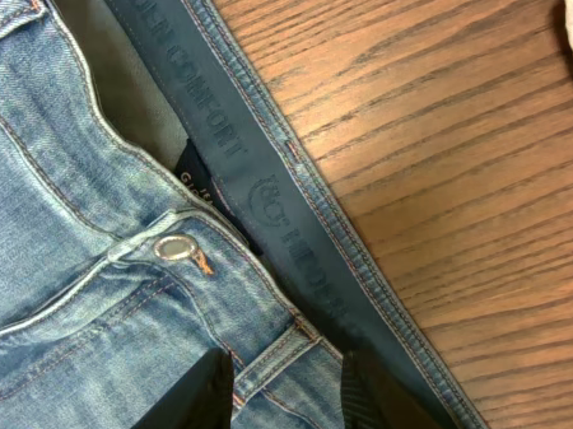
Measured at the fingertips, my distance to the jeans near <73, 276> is 5.5 inches.
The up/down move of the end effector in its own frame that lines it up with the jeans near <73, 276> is 1.3 inches down.
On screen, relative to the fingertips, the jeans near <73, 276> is higher.
